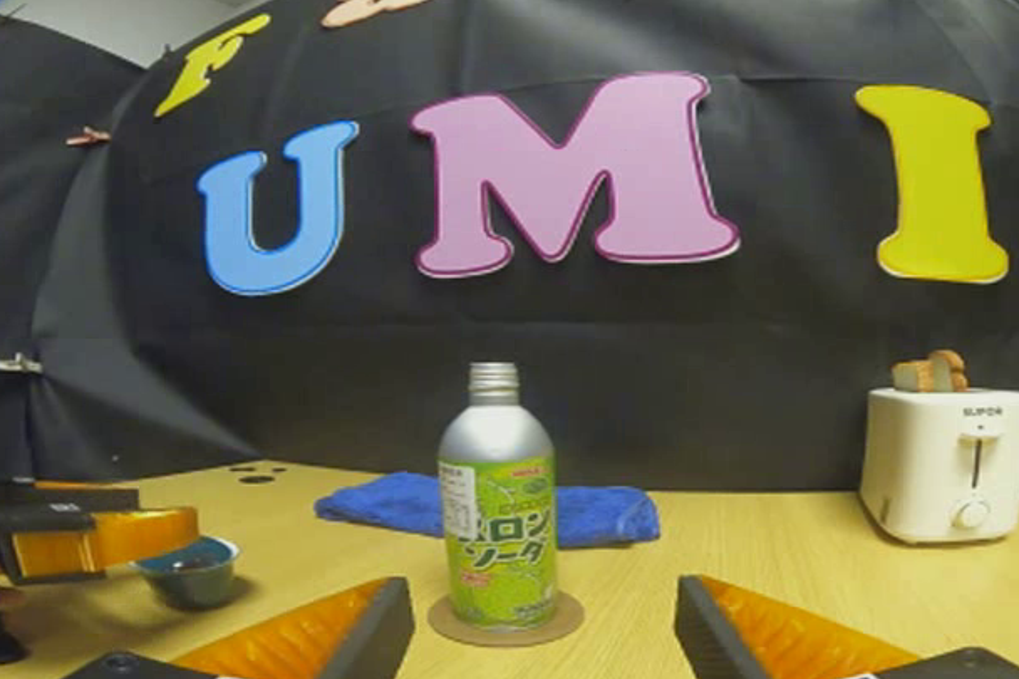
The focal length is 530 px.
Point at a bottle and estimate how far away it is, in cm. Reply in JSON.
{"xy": [493, 451], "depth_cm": 28.3}
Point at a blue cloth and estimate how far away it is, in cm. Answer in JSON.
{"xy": [604, 515], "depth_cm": 50.3}
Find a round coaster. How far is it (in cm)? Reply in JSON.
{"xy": [567, 619], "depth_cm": 32.3}
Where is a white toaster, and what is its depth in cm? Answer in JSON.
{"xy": [947, 451], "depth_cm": 34.8}
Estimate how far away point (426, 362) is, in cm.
64.6
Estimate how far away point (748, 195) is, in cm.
50.8
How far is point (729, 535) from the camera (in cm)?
46.7
